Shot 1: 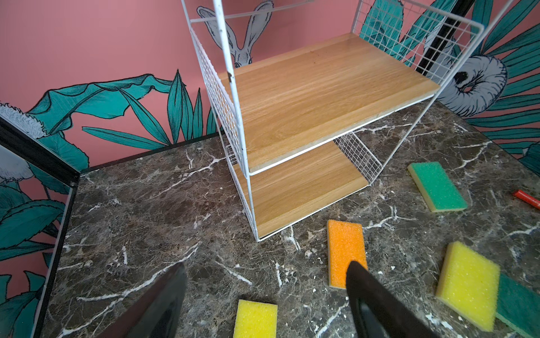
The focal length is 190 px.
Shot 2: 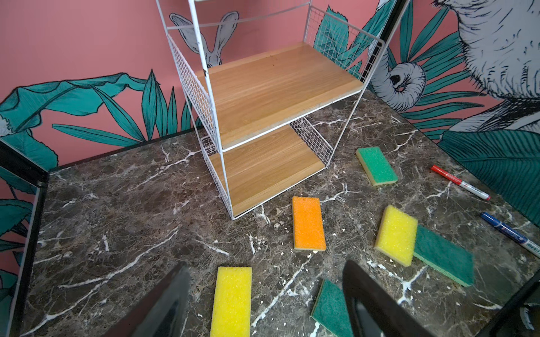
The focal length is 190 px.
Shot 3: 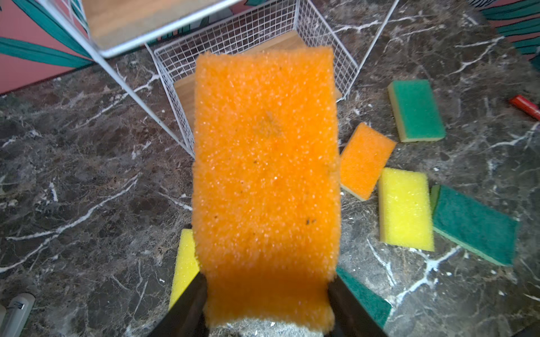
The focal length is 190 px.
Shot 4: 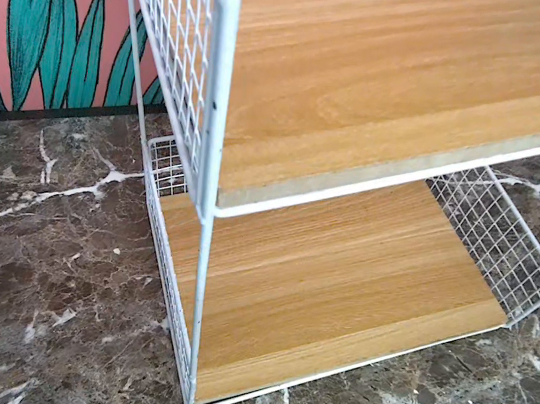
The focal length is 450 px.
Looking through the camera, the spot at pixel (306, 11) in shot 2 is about 57 cm away.
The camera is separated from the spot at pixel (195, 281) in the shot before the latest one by 8 cm.
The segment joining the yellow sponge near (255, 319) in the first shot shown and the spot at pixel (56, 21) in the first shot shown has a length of 59 cm.
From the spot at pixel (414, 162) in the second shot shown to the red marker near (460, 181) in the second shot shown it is 12 cm.
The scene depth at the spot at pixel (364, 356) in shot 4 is 37 cm.
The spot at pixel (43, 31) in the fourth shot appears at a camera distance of 46 cm.
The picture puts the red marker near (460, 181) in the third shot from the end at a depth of 54 cm.
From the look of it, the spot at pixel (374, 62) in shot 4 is 20 cm from the camera.
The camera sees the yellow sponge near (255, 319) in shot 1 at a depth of 32 cm.
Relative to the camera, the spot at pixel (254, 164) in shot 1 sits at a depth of 21 cm.
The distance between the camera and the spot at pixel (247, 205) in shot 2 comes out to 47 cm.
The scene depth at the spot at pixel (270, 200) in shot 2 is 50 cm.
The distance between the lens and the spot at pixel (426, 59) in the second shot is 65 cm.
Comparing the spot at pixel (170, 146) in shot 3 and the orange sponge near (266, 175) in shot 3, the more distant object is the spot at pixel (170, 146) in shot 3.
